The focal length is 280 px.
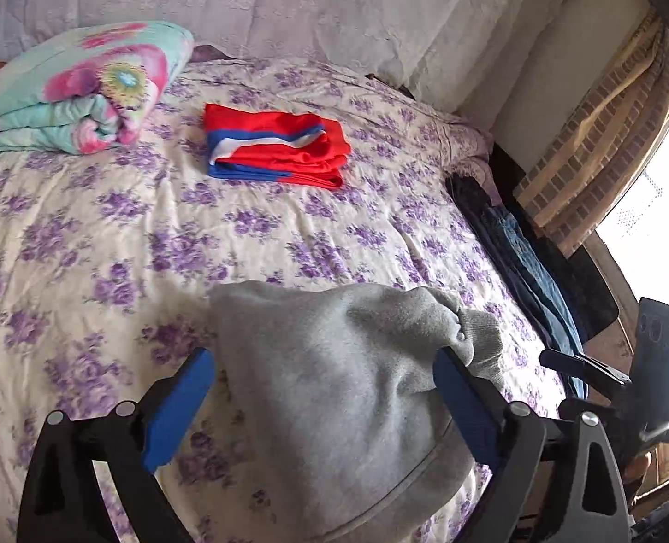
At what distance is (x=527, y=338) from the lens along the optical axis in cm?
44.8

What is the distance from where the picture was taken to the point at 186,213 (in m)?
0.283

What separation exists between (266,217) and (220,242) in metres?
0.072

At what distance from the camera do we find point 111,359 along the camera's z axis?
0.512 feet

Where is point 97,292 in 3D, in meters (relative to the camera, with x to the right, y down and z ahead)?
(-0.197, 0.017, 0.175)

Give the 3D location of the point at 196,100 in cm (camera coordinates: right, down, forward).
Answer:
(-26.9, -34.0, 43.8)

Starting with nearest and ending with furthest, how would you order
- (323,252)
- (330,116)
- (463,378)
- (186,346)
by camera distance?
(463,378) < (186,346) < (323,252) < (330,116)

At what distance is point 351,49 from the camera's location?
56.1cm

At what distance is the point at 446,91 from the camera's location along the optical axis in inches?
28.17

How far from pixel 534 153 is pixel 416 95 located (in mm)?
500

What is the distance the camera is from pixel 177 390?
7.7 centimetres

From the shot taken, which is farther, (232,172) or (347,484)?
(232,172)

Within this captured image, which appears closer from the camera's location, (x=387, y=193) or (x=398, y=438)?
(x=398, y=438)

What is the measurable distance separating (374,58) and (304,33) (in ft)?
0.635

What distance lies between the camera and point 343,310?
0.661 ft

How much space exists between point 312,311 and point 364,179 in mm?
375

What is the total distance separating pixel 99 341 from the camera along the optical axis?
156 mm
